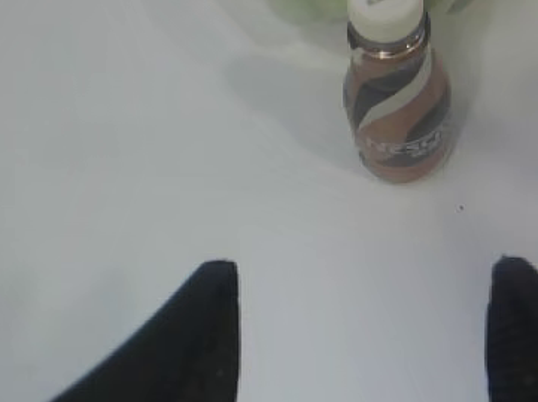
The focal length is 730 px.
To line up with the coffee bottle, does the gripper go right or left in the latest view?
right
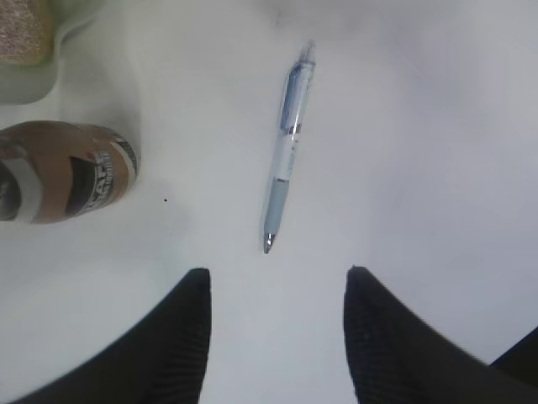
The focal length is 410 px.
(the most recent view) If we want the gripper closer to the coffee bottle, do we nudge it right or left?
left
